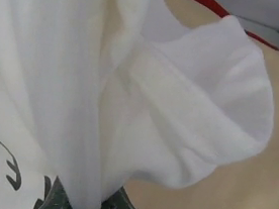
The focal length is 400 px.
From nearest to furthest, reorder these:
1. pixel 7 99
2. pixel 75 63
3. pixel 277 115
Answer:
pixel 75 63 → pixel 7 99 → pixel 277 115

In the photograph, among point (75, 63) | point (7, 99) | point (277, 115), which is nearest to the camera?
point (75, 63)

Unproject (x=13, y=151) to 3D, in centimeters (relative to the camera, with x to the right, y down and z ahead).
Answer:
(-5.2, 2.0, 16.0)

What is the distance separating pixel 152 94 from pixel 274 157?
256 millimetres

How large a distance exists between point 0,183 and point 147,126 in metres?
0.09

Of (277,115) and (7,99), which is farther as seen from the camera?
(277,115)

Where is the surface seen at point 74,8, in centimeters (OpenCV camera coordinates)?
(-1.8, -2.6, 10.8)

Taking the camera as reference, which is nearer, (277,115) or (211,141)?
(211,141)

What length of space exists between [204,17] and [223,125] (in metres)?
0.23

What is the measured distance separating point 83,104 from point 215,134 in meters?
0.04

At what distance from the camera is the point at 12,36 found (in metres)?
0.14

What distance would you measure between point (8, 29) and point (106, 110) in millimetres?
54

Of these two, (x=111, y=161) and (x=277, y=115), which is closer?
(x=111, y=161)

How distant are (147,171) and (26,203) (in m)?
0.07

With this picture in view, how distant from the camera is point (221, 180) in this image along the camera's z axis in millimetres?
332

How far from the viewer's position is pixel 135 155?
0.12 m

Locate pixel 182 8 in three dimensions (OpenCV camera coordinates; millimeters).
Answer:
(34, -77, 327)

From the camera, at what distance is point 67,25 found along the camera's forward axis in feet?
0.36

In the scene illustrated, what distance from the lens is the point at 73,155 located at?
4.31 inches

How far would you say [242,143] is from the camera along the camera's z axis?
126 mm

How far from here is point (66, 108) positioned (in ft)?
0.36

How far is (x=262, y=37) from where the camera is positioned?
0.46 metres

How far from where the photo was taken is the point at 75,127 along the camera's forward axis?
0.11 meters
